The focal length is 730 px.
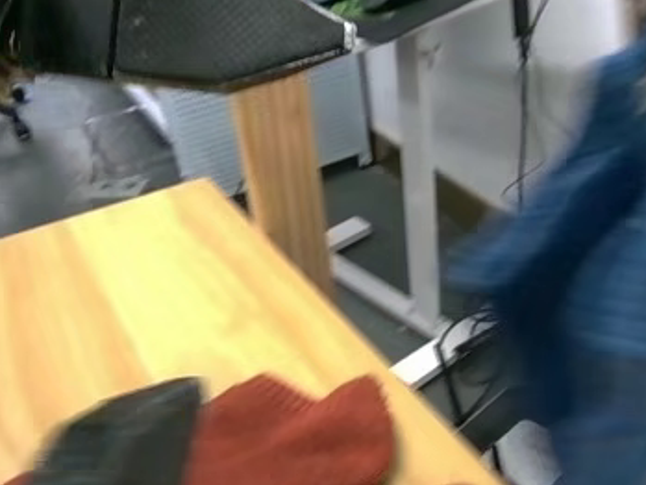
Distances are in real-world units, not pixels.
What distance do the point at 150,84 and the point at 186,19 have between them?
0.59 inches

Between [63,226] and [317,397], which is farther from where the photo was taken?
[63,226]

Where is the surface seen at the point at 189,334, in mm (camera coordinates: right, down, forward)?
(-73, 51, 407)

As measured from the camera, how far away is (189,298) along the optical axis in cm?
43.6

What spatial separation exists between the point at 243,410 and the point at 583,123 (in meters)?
0.226

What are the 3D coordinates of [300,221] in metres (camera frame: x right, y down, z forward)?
(-0.014, -0.014, 0.502)

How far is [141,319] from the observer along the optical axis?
42.4 cm

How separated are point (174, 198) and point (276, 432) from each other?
26.5 cm

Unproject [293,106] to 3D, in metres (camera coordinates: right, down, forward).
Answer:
(-0.018, -0.084, 0.465)

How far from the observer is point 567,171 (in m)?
0.173

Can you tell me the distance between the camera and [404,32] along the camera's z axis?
0.959 metres

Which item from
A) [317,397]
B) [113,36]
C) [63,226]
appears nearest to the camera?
[113,36]

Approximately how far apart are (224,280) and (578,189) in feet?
1.006

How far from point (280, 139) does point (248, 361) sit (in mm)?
160

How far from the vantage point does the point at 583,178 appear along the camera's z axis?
0.168m

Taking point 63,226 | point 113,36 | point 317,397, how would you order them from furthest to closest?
point 63,226, point 317,397, point 113,36

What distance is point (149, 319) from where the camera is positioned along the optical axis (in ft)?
1.389

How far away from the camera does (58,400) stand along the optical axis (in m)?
0.376

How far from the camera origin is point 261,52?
14.1 cm

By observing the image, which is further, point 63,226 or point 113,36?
point 63,226

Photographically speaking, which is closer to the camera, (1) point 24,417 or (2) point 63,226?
(1) point 24,417

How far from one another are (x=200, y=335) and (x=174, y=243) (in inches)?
4.16

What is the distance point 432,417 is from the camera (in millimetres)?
331
